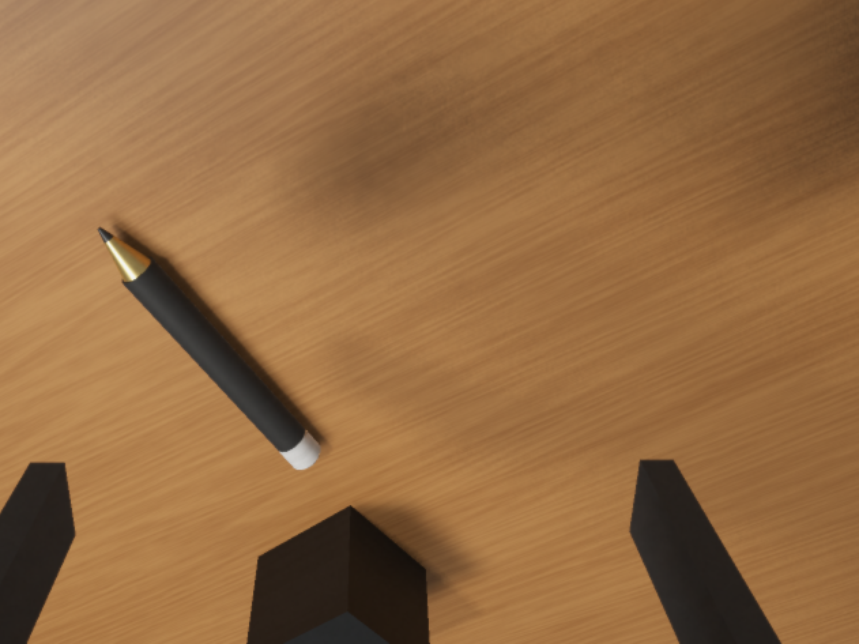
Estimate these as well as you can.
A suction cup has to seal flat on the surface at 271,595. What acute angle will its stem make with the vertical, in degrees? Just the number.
90
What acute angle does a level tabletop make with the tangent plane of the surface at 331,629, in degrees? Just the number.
1
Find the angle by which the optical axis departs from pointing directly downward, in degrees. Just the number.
36
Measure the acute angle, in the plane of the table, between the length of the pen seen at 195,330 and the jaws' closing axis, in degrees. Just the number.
58
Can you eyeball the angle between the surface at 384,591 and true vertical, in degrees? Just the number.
0
